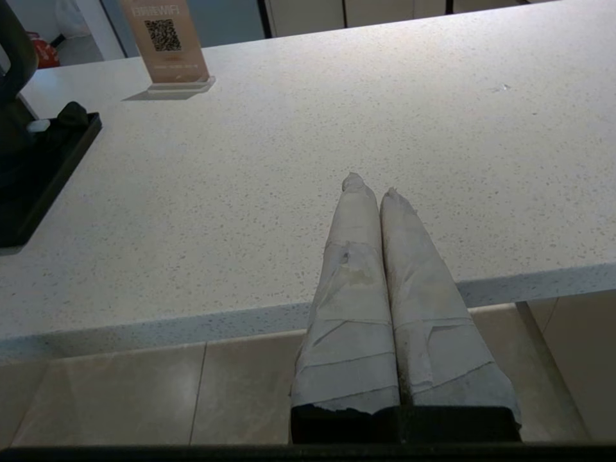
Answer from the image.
Does pixel (x=65, y=384) or the tray at (x=14, y=206) sit farther from the camera?
pixel (x=65, y=384)
does pixel (x=464, y=126) sit closer to the lens than pixel (x=151, y=383) does
yep
depth of pixel (x=462, y=263)
(Unit: centimeters)
32.4
Tell me: pixel (x=364, y=128) or pixel (x=566, y=357), which is nearer the camera?
pixel (x=364, y=128)
Can you tell how far pixel (x=222, y=220) is from the camera (centimeters)?
41.0
What's the straight distance from pixel (x=65, y=384) over to the tray at (x=14, y=206) (centimeters)?
110.3
